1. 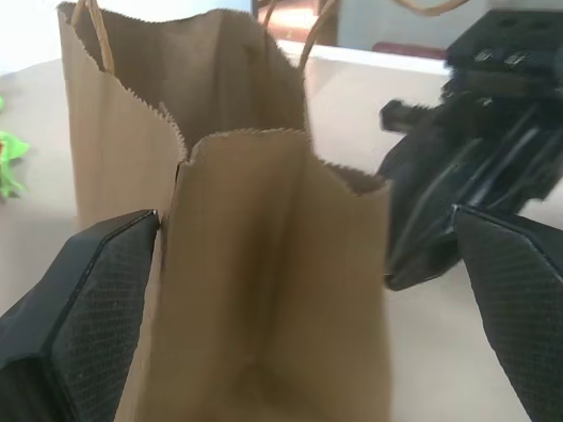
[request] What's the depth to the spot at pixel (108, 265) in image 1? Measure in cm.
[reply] 7.1 centimetres
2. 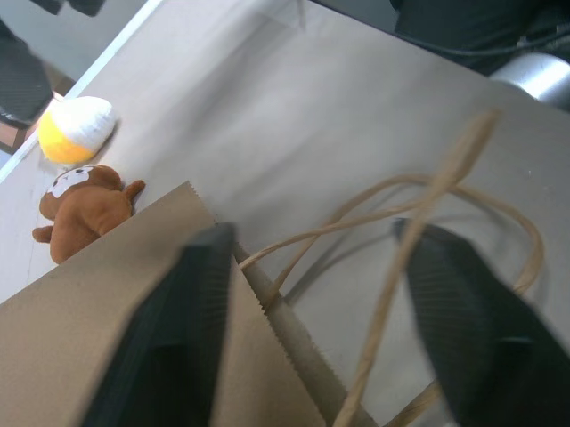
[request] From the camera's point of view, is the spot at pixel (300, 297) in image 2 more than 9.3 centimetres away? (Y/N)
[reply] Y
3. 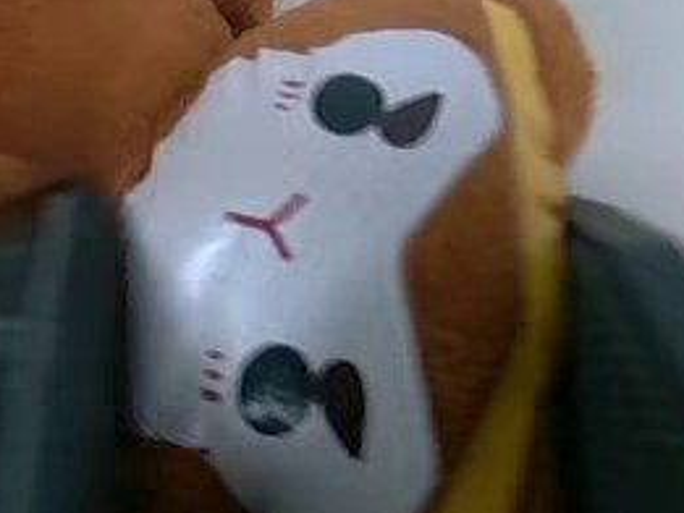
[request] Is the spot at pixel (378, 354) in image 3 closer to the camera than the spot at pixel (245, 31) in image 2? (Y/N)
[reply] Y
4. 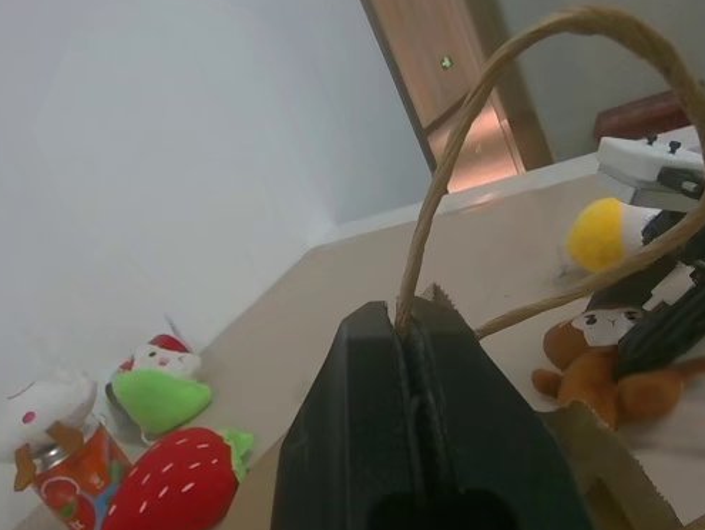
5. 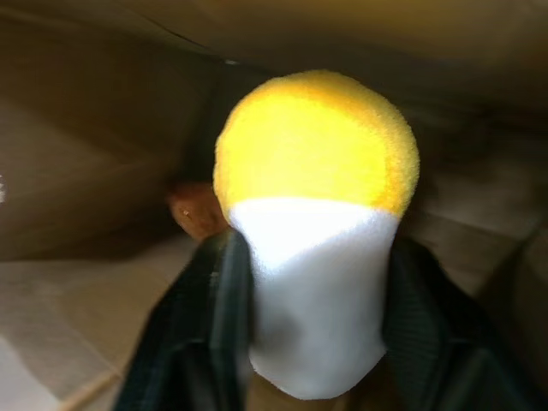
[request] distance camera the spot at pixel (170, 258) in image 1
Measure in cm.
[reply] 10.2 centimetres
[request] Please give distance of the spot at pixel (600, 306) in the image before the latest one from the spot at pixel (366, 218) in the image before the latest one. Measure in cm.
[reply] 63.5 centimetres
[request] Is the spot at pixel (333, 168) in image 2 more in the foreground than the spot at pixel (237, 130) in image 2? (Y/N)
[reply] Y
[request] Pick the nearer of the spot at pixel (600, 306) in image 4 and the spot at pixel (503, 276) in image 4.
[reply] the spot at pixel (600, 306) in image 4
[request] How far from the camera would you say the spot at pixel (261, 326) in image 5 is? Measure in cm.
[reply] 8.1 centimetres
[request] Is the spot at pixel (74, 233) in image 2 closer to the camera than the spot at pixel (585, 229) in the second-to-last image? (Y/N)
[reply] Y
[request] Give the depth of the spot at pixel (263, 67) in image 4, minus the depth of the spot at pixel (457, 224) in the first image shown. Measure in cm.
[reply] 82.4 centimetres
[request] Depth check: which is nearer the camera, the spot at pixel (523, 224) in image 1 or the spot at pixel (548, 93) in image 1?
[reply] the spot at pixel (523, 224) in image 1
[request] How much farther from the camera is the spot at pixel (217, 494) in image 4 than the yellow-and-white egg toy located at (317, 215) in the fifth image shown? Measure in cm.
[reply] 30.5 centimetres
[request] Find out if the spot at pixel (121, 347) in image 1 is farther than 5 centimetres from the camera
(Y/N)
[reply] Y
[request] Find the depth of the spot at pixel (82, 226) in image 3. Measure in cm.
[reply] 8.3 centimetres
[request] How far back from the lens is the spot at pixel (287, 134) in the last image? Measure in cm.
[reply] 7.5 centimetres
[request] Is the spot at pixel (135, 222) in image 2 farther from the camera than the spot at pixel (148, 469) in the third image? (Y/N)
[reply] Y
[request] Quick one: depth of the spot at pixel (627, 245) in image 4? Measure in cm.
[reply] 42.5 centimetres
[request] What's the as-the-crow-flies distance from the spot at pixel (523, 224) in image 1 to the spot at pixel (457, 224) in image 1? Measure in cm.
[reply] 2.2 centimetres
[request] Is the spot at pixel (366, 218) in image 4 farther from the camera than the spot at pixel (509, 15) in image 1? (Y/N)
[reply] Y
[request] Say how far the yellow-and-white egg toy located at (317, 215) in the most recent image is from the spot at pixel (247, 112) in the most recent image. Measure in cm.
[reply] 3.0 centimetres
